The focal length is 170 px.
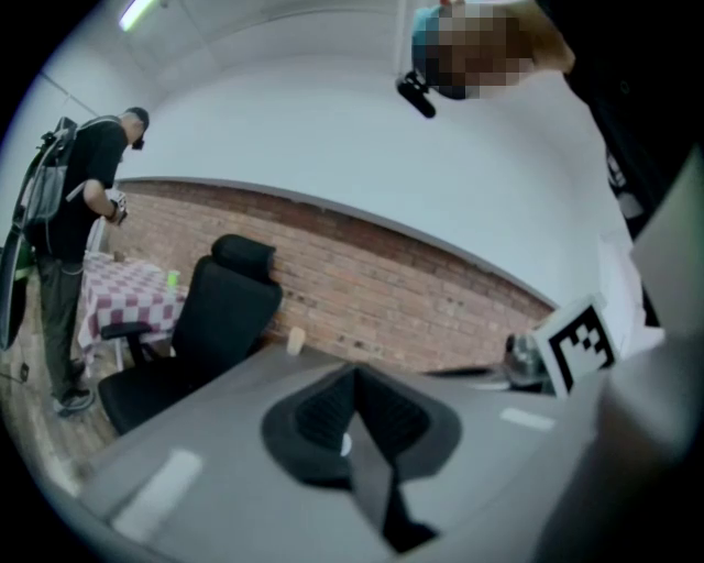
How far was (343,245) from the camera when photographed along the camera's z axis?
0.772 metres

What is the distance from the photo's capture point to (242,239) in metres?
0.680

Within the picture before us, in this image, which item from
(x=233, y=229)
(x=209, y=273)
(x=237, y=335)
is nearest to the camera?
(x=237, y=335)

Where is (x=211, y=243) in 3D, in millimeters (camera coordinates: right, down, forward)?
(-807, -219, 776)

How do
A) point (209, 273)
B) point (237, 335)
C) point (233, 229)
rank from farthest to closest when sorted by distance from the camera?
point (233, 229) → point (209, 273) → point (237, 335)

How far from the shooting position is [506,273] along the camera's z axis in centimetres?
64.8

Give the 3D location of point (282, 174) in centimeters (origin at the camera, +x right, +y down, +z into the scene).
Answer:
(-32.1, -49.3, 65.2)

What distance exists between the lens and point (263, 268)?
63.3 cm

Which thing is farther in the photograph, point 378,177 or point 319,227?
point 319,227

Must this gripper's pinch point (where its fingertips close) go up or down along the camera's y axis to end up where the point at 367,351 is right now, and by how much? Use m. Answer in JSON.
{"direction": "down", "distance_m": 0.276}

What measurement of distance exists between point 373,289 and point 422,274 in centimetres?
25.4

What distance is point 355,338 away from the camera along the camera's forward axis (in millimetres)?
747

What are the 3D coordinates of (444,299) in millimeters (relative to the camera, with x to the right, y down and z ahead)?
(460, 91, 759)

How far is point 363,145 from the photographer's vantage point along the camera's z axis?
2.155 ft

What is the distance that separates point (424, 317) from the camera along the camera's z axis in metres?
0.754

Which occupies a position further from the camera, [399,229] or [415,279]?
[415,279]

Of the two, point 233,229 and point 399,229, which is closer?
point 399,229

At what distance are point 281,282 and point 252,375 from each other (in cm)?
46.1

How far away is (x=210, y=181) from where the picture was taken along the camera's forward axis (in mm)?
709

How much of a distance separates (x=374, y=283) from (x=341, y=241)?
0.825 feet

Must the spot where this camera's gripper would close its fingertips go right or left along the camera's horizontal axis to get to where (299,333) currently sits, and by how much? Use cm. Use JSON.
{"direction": "left", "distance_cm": 21.3}

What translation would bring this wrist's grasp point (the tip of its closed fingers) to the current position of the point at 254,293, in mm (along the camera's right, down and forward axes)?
(-416, -5, 527)

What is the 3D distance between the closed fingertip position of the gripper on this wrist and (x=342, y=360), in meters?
0.675

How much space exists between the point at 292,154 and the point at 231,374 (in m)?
0.913

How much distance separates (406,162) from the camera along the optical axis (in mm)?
652

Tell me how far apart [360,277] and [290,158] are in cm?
66.1

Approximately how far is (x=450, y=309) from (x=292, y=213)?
933 mm
